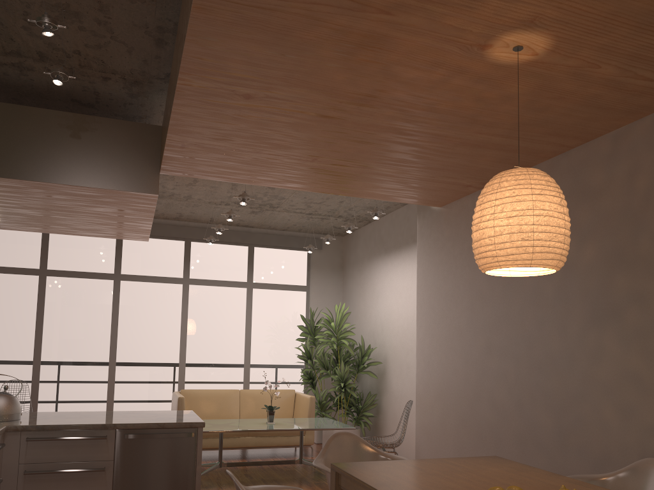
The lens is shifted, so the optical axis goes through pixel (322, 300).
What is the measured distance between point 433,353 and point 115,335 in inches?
205

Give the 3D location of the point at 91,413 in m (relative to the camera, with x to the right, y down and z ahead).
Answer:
(-1.71, 0.84, 4.17)

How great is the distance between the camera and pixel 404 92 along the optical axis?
3.03m

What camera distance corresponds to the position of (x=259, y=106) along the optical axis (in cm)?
325

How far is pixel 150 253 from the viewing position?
8736mm

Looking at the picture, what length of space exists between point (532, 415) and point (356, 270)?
5.41m

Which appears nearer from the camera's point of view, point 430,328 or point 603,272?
point 603,272

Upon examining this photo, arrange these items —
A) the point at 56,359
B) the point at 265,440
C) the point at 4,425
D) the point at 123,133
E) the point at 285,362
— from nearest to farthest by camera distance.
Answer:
the point at 4,425 < the point at 123,133 < the point at 265,440 < the point at 56,359 < the point at 285,362

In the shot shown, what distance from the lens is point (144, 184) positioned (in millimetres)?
4505

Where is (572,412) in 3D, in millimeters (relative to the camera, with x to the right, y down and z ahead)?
(1626, 735, 3671)

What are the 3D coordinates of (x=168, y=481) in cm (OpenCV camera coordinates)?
(-101, 120, 371)

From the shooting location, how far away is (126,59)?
3938 millimetres

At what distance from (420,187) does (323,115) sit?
1.65 meters

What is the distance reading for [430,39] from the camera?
2.51 metres

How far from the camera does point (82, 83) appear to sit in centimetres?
432

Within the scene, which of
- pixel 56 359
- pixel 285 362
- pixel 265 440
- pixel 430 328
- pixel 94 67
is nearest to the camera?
pixel 94 67

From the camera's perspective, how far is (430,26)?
2414 millimetres

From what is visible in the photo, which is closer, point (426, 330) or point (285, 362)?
point (426, 330)

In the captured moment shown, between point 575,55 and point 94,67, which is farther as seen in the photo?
point 94,67

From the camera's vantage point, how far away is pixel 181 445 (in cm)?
375

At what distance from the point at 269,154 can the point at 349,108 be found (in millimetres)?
971

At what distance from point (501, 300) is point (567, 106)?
1676mm

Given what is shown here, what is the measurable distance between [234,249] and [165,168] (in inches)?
188
